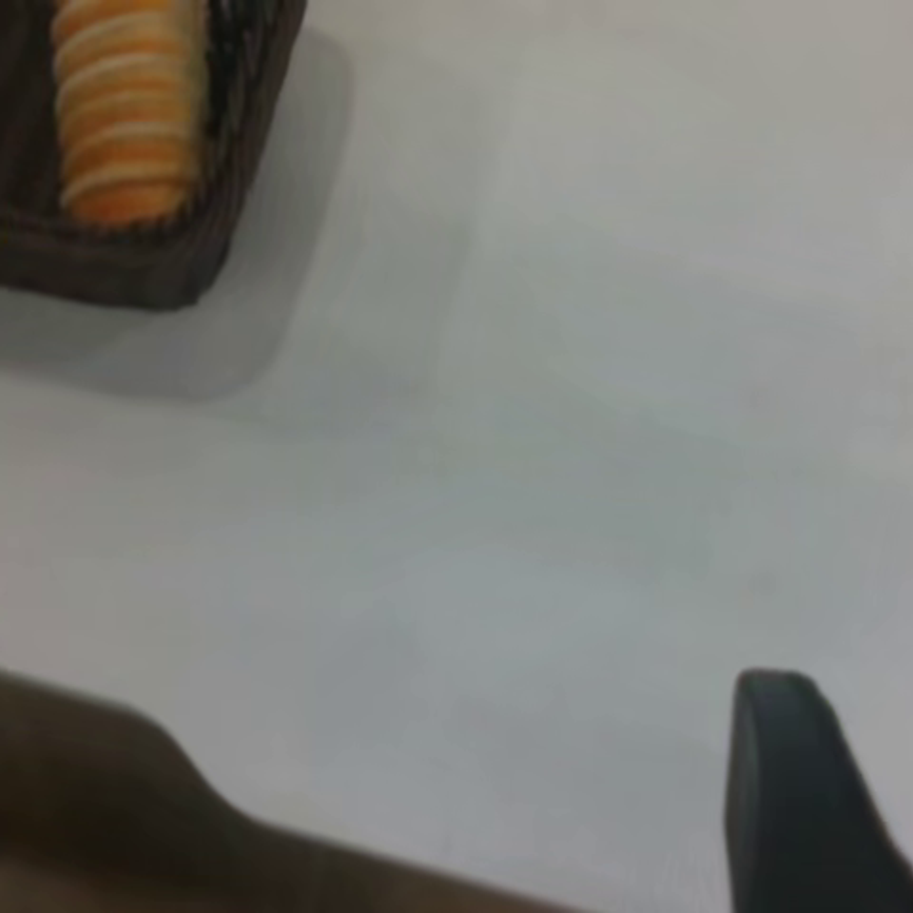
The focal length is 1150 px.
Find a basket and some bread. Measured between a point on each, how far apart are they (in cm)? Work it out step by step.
Basket: pixel (96, 255), depth ~ 38.8 cm
Bread: pixel (124, 96), depth ~ 44.0 cm
Offset across the image ~ 7.0 cm
Depth offset = 44.0 - 38.8 = 5.2 cm
Straight-line distance = sqrt(offset across the image**2 + depth offset**2) = sqrt(7.0**2 + 5.2**2) = 8.7 cm
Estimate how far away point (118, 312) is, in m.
0.480
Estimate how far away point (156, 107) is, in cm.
44.1
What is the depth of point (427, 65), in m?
0.538
